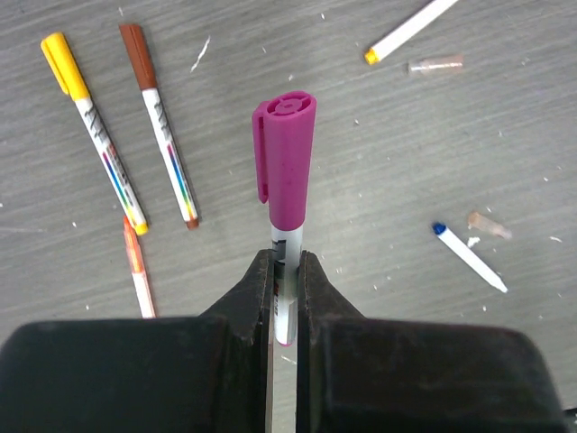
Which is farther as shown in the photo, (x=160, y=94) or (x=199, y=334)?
(x=160, y=94)

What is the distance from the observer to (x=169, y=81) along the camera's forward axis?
238mm

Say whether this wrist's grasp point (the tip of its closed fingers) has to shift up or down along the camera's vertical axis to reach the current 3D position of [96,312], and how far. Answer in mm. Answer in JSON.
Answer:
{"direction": "down", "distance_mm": 62}

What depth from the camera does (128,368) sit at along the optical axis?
0.031 m

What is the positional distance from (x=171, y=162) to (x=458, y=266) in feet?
0.761

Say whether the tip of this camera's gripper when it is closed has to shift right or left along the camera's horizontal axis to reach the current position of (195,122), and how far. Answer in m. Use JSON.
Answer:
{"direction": "left", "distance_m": 0.063}

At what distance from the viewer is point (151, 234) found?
10.72 inches

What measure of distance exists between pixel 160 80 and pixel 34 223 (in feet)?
0.490

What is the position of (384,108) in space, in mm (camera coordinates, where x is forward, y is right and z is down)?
(242, 66, -75)

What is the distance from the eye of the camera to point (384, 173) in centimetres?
25.6

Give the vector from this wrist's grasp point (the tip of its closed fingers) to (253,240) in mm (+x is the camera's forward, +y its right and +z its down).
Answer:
(124, -25, 0)

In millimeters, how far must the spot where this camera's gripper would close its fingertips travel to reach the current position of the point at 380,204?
137

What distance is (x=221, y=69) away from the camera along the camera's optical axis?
235mm

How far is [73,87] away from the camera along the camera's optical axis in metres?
0.229

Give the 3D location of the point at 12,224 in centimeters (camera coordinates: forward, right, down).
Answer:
(27.0, -21.4, 0.5)

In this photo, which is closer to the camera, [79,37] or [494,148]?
[79,37]

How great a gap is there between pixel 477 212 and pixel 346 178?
0.103 m

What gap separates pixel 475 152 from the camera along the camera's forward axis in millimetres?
251

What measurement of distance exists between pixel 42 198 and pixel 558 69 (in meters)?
0.377

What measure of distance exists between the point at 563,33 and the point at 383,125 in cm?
12.7

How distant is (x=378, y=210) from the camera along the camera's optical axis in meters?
0.265

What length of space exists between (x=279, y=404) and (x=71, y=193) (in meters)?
0.253

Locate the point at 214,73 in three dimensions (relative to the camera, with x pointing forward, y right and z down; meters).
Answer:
(0.236, -0.050, -0.097)

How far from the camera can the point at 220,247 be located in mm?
275
